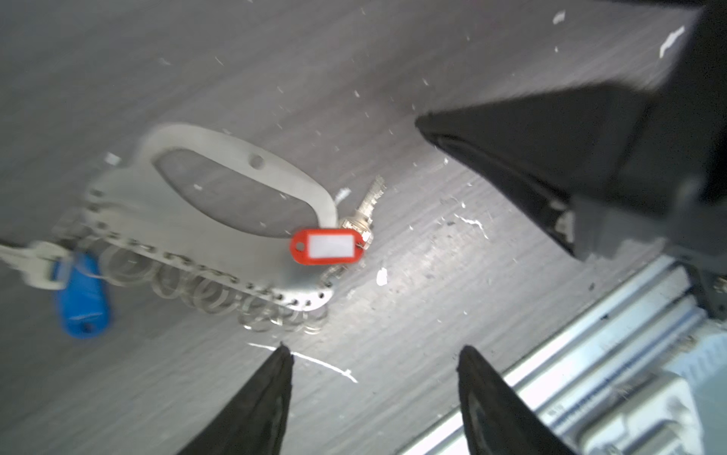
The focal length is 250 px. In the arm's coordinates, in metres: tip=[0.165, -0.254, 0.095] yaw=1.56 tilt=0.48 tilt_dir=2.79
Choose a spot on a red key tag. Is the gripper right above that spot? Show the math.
Red key tag: pixel (319, 247)
Spot straight below the gripper: (349, 292)
Gap right in the image ≈ -0.020 m
Gap up in the image ≈ 0.032 m
Image right, in the arm's axes = (cos(yaw), sin(yaw)) = (cos(1.56), sin(1.56)) = (0.011, 1.000)
Image up, in the arm's axes = (-sin(yaw), cos(yaw)) = (-1.000, 0.011)
Move = gap right * image right + gap up * image up = -0.020 * (0.011, 1.000) + 0.032 * (-1.000, 0.011) = (-0.032, -0.020) m
Target = tip + move = (0.165, -0.254) + (-0.032, -0.020) = (0.133, -0.274) m
Distance to move = sqrt((-0.032)^2 + (-0.020)^2) = 0.038 m
Lined up (within 0.02 m)? 0.038 >= 0.02, so no
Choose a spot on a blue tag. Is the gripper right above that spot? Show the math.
Blue tag: pixel (81, 299)
Spot straight below the gripper: (349, 292)
Gap right in the image ≈ -0.157 m
Gap up in the image ≈ 0.005 m, ignoring height (the point only appears below the landing spot because of the viewpoint)
Image right, in the arm's axes = (cos(yaw), sin(yaw)) = (cos(1.56), sin(1.56)) = (0.011, 1.000)
Image up, in the arm's axes = (-sin(yaw), cos(yaw)) = (-1.000, 0.011)
Move = gap right * image right + gap up * image up = -0.157 * (0.011, 1.000) + 0.005 * (-1.000, 0.011) = (-0.007, -0.157) m
Target = tip + move = (0.165, -0.254) + (-0.007, -0.157) = (0.158, -0.411) m
Distance to move = sqrt((-0.007)^2 + (-0.157)^2) = 0.157 m
Lined up (within 0.02 m)? 0.157 >= 0.02, so no
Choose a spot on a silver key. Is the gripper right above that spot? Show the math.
Silver key: pixel (359, 222)
Spot straight below the gripper: (349, 292)
Gap right in the image ≈ 0.007 m
Gap up in the image ≈ 0.047 m
Image right, in the arm's axes = (cos(yaw), sin(yaw)) = (cos(1.56), sin(1.56)) = (0.011, 1.000)
Image up, in the arm's axes = (-sin(yaw), cos(yaw)) = (-1.000, 0.011)
Move = gap right * image right + gap up * image up = 0.007 * (0.011, 1.000) + 0.047 * (-1.000, 0.011) = (-0.047, 0.008) m
Target = tip + move = (0.165, -0.254) + (-0.047, 0.008) = (0.118, -0.246) m
Distance to move = sqrt((-0.047)^2 + 0.008^2) = 0.048 m
Lined up (within 0.02 m)? 0.048 >= 0.02, so no
